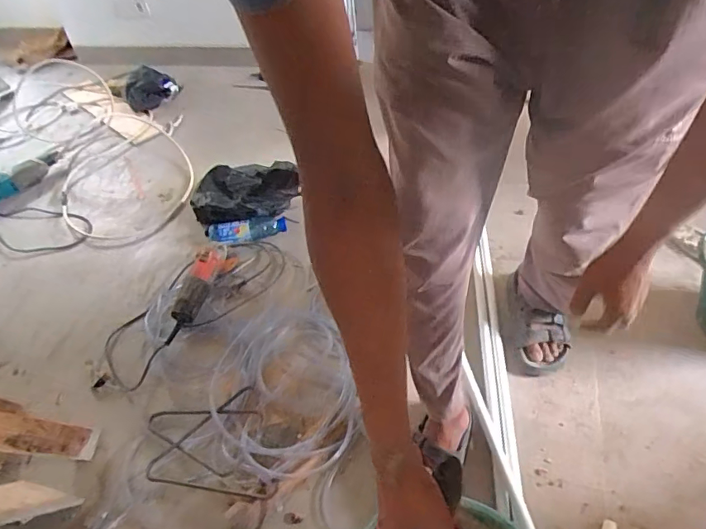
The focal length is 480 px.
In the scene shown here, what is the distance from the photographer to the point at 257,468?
2.868ft

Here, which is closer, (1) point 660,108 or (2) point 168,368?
(1) point 660,108

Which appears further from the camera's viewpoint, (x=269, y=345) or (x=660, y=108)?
(x=269, y=345)

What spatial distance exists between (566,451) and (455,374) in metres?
0.286

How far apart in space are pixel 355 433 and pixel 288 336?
284 mm

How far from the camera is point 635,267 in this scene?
0.555 m

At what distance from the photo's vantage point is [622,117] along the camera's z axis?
1.676 feet

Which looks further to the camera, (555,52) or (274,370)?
(274,370)

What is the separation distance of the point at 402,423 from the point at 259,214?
1.007 metres

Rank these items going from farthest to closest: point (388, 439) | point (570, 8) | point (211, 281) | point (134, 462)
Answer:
point (211, 281), point (134, 462), point (570, 8), point (388, 439)

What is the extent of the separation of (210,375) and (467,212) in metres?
0.691

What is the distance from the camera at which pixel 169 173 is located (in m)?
1.708

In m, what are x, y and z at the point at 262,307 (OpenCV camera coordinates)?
(-0.223, 0.104, 1.171)

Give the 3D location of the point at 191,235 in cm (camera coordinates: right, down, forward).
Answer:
(-47.4, -8.4, 138.9)

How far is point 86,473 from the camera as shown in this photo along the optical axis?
0.901 meters

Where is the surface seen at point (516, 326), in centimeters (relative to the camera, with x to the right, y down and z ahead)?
(34.8, 13.1, 103.0)

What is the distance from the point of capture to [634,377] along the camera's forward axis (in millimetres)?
982

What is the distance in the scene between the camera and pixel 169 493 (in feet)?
2.912

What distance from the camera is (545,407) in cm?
94.3

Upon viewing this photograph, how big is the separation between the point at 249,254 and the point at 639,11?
3.395 feet

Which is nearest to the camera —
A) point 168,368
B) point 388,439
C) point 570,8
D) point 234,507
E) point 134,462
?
point 388,439

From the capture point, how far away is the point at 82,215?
1551 millimetres

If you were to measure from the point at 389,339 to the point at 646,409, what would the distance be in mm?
764
